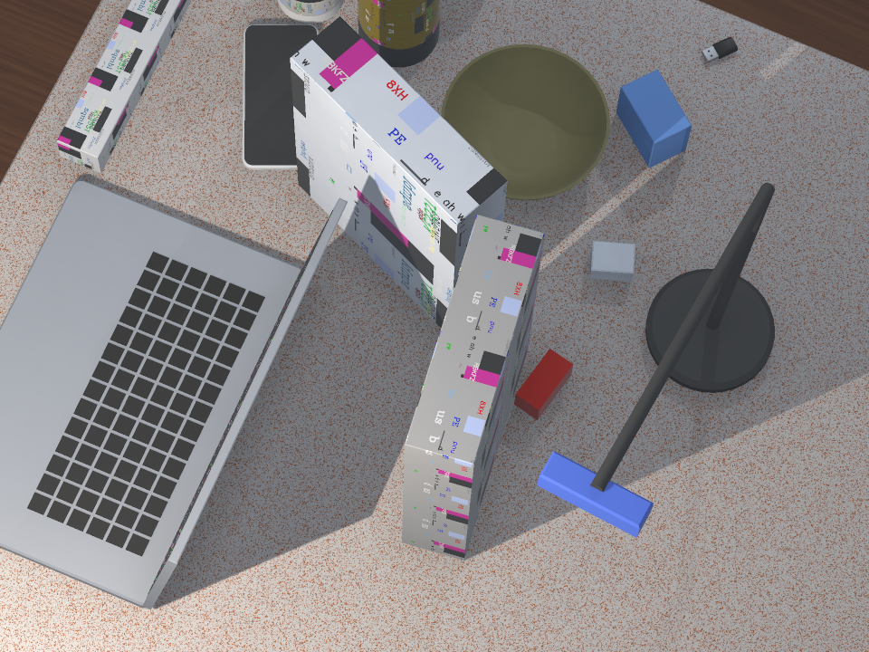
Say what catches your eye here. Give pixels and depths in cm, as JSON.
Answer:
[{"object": "phone", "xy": [271, 94], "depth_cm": 275.9}, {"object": "box", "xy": [470, 387], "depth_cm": 237.3}]

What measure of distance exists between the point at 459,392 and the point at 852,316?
493 millimetres

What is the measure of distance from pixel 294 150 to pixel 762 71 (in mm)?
444

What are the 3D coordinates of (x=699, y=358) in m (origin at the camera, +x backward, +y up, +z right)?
(-2.669, -0.029, 0.237)

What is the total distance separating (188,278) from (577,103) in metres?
0.394

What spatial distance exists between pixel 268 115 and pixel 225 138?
4.4cm

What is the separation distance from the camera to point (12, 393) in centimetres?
265.2

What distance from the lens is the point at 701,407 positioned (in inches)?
105.20

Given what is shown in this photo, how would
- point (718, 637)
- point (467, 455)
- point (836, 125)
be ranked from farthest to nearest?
point (836, 125), point (718, 637), point (467, 455)

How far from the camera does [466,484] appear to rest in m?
2.407

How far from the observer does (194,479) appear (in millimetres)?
2628

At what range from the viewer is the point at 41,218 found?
2722 mm

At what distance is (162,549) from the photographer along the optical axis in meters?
2.606

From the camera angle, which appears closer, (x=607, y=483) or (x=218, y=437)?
(x=607, y=483)

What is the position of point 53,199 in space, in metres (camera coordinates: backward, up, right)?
(-2.729, 0.116, -0.348)

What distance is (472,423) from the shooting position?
236.3 cm

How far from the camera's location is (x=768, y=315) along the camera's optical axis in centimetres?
268.5

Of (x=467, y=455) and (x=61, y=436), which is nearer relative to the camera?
(x=467, y=455)
